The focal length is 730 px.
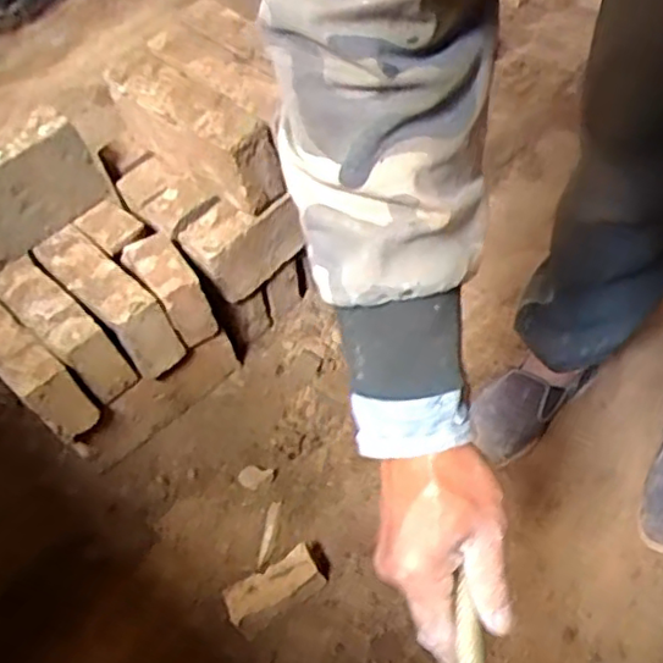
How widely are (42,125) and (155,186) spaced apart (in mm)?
146

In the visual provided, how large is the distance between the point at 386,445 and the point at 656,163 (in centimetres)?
40.1

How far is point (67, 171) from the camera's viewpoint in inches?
40.58

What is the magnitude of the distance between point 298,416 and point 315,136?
714 mm

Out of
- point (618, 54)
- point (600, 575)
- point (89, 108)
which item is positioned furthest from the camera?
point (89, 108)

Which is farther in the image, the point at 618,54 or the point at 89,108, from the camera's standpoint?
the point at 89,108

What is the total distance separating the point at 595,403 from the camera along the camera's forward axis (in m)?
0.982

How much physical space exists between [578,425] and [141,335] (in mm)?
575

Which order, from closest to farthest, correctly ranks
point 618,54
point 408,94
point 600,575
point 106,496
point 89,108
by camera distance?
point 408,94, point 618,54, point 600,575, point 106,496, point 89,108

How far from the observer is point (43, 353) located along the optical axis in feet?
2.976

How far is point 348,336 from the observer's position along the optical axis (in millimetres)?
407

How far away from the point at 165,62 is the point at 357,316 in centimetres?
73.8

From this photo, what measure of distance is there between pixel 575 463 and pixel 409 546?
23.61 inches

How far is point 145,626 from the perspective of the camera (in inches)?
34.92

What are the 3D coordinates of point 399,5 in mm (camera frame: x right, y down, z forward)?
(31, -139, 333)

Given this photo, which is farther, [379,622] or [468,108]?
[379,622]

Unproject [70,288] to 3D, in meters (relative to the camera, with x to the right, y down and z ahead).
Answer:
(-0.314, -0.047, 0.963)

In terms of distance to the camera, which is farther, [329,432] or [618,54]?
[329,432]

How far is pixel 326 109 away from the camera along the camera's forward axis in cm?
36.0

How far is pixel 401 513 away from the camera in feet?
1.315

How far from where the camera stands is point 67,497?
1015mm

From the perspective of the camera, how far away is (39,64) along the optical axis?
74.01 inches

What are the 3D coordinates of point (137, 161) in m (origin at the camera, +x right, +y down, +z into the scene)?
(-0.267, -0.233, 1.115)
